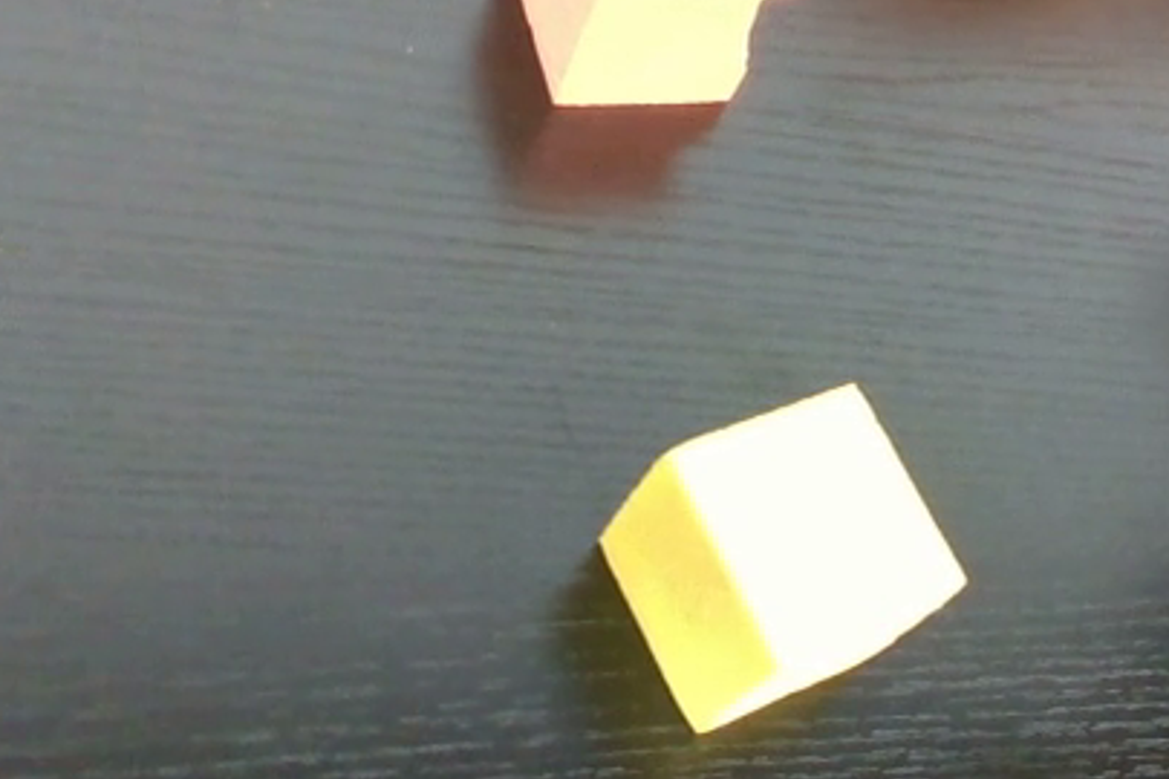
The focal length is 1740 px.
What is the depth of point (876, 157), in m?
0.35
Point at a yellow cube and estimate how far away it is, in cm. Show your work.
Position in the image: (775, 552)
Opposite edges: (638, 619), (909, 484)
Span in the image = √((909 − 638)² + (619 − 484)²) = 303 px
Physical span ≈ 4.8 cm
Depth = focal length × physical span / span in the image = 1740 × 4.8 / 303 = 27.6 cm
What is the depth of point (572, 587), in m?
0.28
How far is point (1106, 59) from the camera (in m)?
0.38
